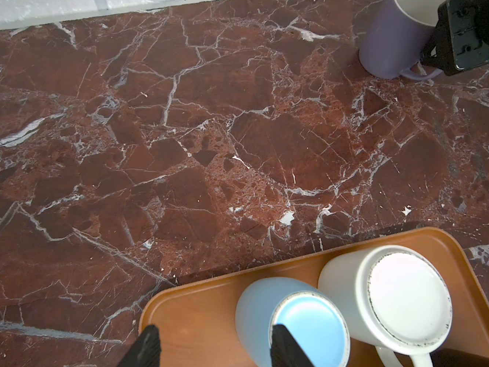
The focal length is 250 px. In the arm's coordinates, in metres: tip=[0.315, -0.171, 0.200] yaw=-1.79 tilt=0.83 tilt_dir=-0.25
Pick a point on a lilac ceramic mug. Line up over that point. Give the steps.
Lilac ceramic mug: pixel (394, 36)
Going straight down, the gripper lands at: (207, 314)
Gap right in the picture ≈ 0.245 m
Gap up in the picture ≈ 0.316 m
Picture right, in the arm's axes = (cos(yaw), sin(yaw)) = (cos(-1.79), sin(-1.79)) = (-0.217, -0.976)
Picture up, in the arm's axes = (-sin(yaw), cos(yaw)) = (0.976, -0.217)
Move = gap right · picture right + gap up · picture up = 0.245 · (-0.217, -0.976) + 0.316 · (0.976, -0.217) = (0.255, -0.308) m
New position = tip + move = (0.315, -0.171) + (0.255, -0.308) = (0.570, -0.479) m
Distance to move = √(0.255² + (-0.308)²) = 0.400 m
Lined up already (within 0.02 m)? 0.400 ≥ 0.02, so no
